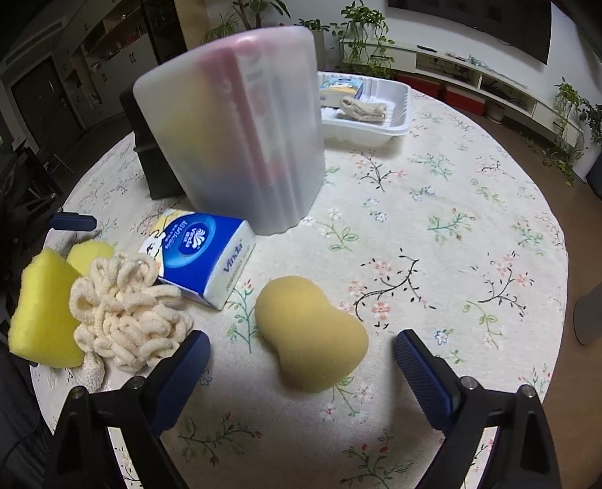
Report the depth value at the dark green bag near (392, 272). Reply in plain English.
No dark green bag in view, so I can't say.
Point to the blue tissue pack.
(198, 251)
How far would I have to move to get from point (359, 212) to point (235, 114) in a straight line? Reply in plain English.
Best guess: 10.6 centimeters.
distance from camera to the tan peanut-shaped sponge? Reply in plain English.
Approximately 9.2 centimeters.
